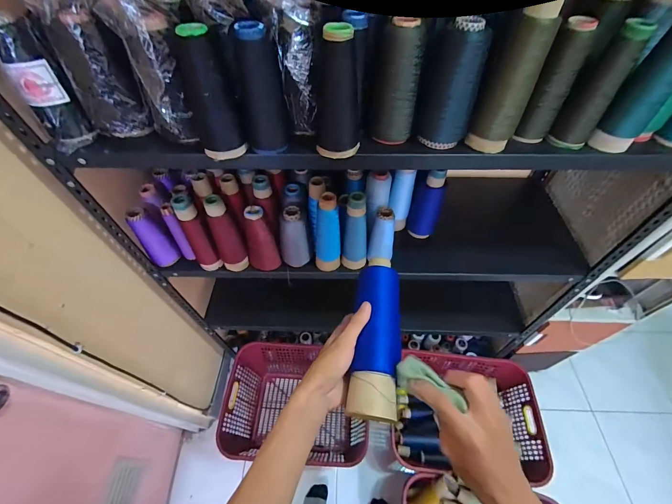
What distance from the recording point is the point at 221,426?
1117 millimetres

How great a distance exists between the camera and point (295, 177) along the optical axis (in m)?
0.782

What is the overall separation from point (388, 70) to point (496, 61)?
0.147 metres

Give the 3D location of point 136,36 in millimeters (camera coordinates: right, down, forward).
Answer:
(-264, -284, 398)

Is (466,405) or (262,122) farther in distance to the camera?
(262,122)

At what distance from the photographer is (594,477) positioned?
1303mm

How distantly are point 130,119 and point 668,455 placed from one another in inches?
82.98

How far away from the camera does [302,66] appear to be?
1.460ft

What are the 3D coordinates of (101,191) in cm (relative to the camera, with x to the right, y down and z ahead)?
(-49.8, -12.8, 64.0)

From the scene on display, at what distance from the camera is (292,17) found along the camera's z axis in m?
0.402

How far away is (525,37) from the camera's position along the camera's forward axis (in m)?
0.389

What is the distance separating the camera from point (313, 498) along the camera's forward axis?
3.922ft

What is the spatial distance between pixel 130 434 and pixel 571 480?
6.041ft

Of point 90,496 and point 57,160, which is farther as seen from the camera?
point 90,496

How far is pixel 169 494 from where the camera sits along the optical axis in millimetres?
1206

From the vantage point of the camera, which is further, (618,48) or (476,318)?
(476,318)

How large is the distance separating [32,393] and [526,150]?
1.146 meters

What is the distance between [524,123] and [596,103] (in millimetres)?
94

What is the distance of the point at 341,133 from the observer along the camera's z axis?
50.2cm

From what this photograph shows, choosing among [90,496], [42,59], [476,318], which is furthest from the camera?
[476,318]

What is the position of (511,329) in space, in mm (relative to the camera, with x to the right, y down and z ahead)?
(718, 318, 1236)

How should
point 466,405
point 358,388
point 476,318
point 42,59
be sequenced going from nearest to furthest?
1. point 466,405
2. point 358,388
3. point 42,59
4. point 476,318

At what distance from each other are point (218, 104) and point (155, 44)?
3.96 inches
